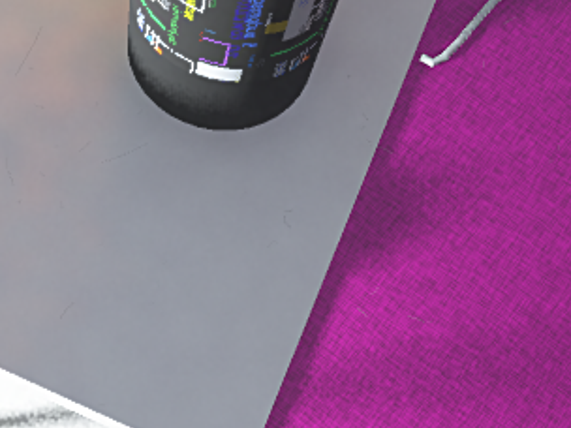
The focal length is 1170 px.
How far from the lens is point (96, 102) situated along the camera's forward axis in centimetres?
45.2

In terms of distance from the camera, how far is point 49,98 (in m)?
0.449

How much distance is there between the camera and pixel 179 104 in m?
0.443

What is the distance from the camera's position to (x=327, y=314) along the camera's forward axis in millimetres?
777

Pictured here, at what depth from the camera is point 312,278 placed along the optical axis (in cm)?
43.9

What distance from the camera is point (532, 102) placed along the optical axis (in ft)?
2.829

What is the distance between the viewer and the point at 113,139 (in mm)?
447

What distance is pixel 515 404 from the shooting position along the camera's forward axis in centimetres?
77.5

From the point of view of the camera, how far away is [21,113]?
445 millimetres
